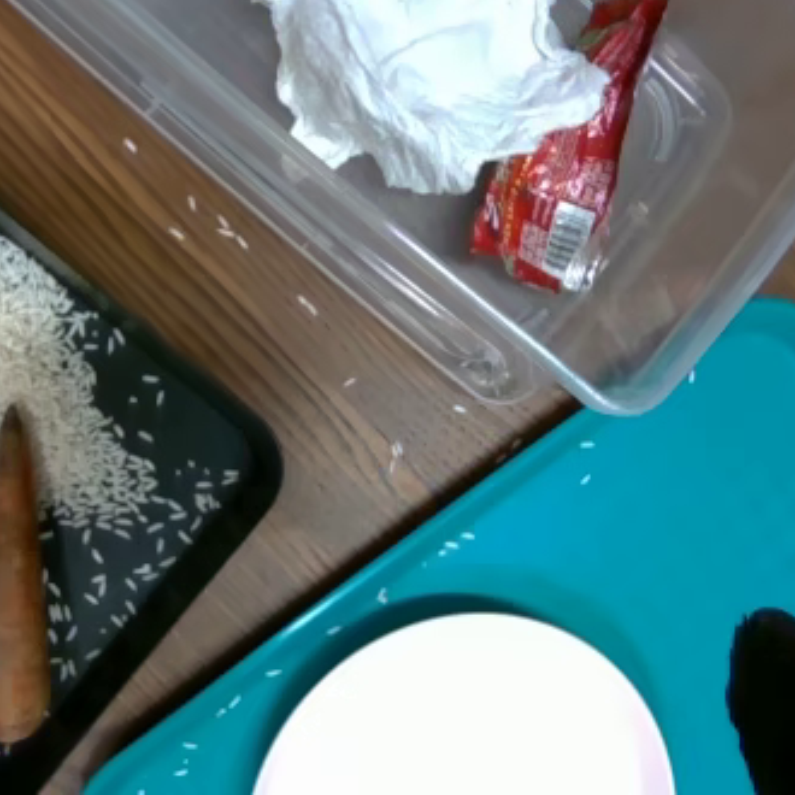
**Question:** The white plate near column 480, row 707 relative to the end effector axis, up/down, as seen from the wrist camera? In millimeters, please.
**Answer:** Down by 211mm.

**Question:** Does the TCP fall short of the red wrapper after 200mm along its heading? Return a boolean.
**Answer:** True

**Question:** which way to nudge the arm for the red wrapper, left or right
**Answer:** Right.

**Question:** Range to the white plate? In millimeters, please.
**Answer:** About 340mm.

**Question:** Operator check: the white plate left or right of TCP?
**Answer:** Right.

